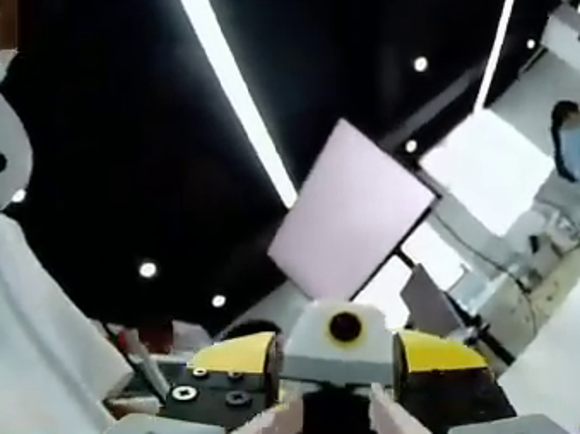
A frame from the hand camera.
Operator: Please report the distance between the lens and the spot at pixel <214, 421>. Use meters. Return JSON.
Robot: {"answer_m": 0.07}
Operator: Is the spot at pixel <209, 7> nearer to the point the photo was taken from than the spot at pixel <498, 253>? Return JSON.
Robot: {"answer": true}
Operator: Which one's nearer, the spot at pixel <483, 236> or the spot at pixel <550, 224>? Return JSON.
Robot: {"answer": "spot at pixel <550, 224>"}
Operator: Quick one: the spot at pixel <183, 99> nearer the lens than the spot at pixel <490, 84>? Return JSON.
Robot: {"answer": true}
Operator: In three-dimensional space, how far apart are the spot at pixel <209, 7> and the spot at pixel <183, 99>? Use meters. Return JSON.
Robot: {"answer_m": 0.99}
